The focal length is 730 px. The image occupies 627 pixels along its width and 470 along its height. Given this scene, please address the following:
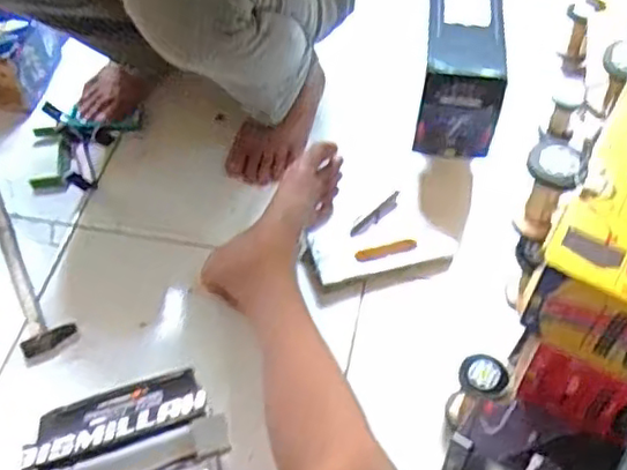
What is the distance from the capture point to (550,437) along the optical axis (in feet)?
2.21

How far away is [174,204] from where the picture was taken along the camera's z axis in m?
1.04

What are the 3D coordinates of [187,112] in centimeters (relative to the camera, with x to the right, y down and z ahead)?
(-17.7, -17.2, 102.2)

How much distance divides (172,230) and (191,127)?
5.83 inches

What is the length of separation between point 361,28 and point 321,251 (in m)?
0.50

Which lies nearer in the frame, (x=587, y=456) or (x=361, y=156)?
(x=587, y=456)

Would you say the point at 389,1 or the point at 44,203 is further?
the point at 389,1

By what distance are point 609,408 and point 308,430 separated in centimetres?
26.0

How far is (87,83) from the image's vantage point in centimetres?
98.2

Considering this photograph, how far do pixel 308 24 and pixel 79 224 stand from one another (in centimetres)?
41.0

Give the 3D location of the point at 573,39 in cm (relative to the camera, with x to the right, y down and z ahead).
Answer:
(39.0, -29.3, 108.5)

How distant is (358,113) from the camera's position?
3.618ft

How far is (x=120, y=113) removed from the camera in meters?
1.00

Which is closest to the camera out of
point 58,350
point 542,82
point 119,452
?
point 119,452

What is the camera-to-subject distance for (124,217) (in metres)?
1.03

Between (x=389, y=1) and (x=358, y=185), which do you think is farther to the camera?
(x=389, y=1)

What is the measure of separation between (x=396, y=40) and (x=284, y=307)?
634mm

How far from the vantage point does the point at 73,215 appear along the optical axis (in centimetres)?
99.4

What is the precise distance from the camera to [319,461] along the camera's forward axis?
1.890 ft

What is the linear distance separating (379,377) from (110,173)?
46.6 cm

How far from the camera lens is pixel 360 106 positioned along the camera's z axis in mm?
1114

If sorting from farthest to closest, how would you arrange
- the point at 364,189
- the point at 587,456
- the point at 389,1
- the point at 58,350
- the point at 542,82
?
the point at 389,1 > the point at 542,82 > the point at 364,189 > the point at 58,350 > the point at 587,456

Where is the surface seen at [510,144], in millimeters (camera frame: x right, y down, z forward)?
(284, -130, 1045)
